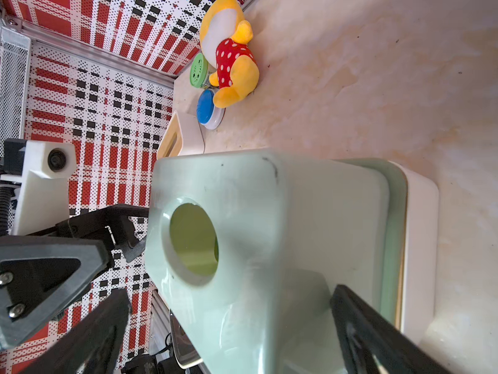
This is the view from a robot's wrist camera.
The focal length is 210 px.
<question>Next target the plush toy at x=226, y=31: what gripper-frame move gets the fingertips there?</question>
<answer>0 centimeters left; 15 centimeters up; 38 centimeters forward</answer>
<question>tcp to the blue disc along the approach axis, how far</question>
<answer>44 centimeters</answer>
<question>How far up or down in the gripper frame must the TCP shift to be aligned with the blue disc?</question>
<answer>3 centimeters up</answer>
